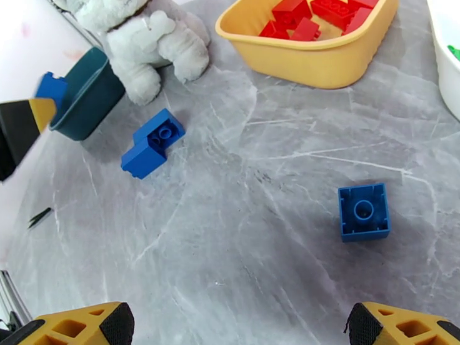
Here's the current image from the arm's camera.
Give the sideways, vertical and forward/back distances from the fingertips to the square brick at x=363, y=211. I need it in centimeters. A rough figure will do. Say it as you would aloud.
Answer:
Right by eight centimetres, up by zero centimetres and forward by seven centimetres.
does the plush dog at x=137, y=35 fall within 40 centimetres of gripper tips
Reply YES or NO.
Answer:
YES.
